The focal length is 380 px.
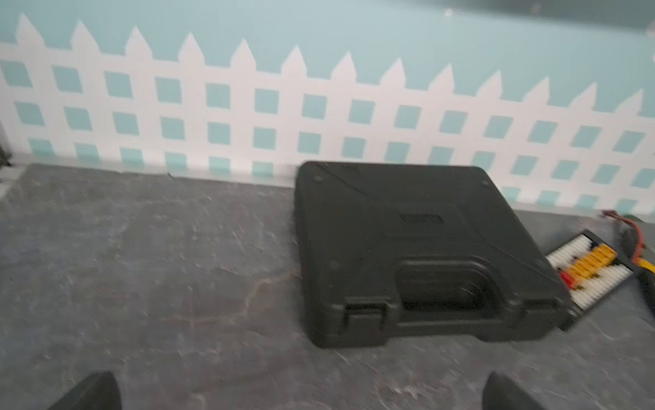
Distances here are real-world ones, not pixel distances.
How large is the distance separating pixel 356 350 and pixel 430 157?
285 millimetres

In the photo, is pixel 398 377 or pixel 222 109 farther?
pixel 222 109

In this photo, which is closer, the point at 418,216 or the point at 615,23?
the point at 418,216

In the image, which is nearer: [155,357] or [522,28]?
[155,357]

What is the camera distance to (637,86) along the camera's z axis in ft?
1.588

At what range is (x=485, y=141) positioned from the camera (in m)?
0.515

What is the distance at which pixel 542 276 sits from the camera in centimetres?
35.2

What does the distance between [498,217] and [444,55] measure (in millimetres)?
182

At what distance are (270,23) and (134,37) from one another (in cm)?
15.9

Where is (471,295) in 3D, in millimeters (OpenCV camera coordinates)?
(127, 75, 354)

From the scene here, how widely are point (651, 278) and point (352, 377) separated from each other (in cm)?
36.3

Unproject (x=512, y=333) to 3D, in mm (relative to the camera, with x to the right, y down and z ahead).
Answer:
(163, 107, 357)

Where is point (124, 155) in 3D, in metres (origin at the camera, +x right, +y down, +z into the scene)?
(-0.278, -0.063, 0.486)

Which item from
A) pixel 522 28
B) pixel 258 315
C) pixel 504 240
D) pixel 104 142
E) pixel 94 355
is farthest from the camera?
pixel 104 142

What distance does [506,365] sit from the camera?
348mm

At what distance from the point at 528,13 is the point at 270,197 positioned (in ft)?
1.136

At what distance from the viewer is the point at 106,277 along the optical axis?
13.21 inches

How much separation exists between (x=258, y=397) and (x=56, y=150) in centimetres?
41.6

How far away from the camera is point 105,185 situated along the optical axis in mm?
428

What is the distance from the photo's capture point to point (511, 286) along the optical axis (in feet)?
1.104

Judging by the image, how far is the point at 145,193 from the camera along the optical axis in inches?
16.93

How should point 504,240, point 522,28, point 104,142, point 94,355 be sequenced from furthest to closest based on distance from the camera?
point 104,142, point 522,28, point 504,240, point 94,355

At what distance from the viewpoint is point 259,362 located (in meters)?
0.314
